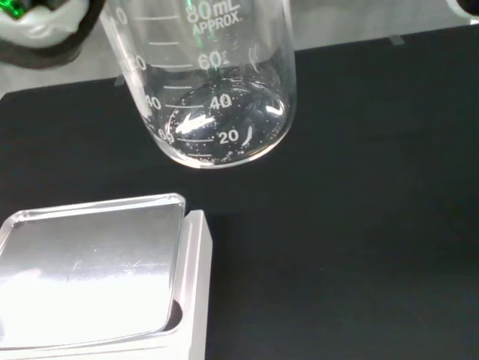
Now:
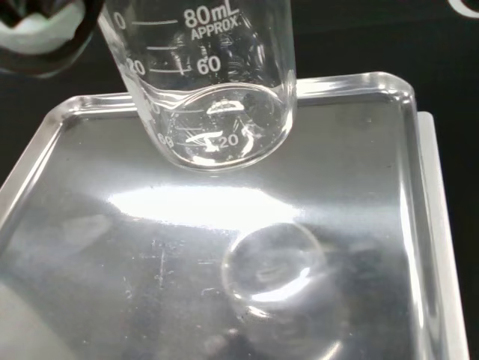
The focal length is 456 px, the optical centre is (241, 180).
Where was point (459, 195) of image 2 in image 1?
[228, 249]
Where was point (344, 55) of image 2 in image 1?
[182, 177]
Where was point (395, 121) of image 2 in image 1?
[178, 214]
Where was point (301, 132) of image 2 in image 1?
[137, 222]
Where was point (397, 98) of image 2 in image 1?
[180, 205]
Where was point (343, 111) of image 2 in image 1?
[157, 211]
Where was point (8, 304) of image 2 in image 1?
out of view
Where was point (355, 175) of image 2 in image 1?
[157, 239]
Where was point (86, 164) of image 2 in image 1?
[27, 246]
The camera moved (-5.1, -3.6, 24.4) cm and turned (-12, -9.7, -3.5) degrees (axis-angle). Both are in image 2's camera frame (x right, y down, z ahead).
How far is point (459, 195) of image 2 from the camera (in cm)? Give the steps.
Same point in image 1: (228, 249)
Lens distortion: small
Corrected for the turn = (228, 249) rotated by (12, 9.7, 3.5) degrees = (304, 154)
Disparity in x = 304 - 459 = -155 px
Pixels from centre = 304 - 241 = 63 px
Depth = (focal length * move right - pixels from centre * move ahead) / disparity = (456 * (-5.1) - 63 * 24.4) / (-155) = (-2325.6 - 1537.2) / (-155) = -3862.8 / (-155) = 24.9 cm
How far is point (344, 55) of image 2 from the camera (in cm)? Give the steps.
Same point in image 1: (182, 177)
Lens distortion: small
Corrected for the turn = (182, 177) rotated by (12, 9.7, 3.5) degrees = (263, 79)
Disparity in x = 263 - 344 = -81 px
Pixels from centre = 263 - 241 = 22 px
Depth = (focal length * move right - pixels from centre * move ahead) / disparity = (456 * (-5.1) - 22 * 24.4) / (-81) = (-2325.6 - 536.8) / (-81) = -2862.4 / (-81) = 35.3 cm
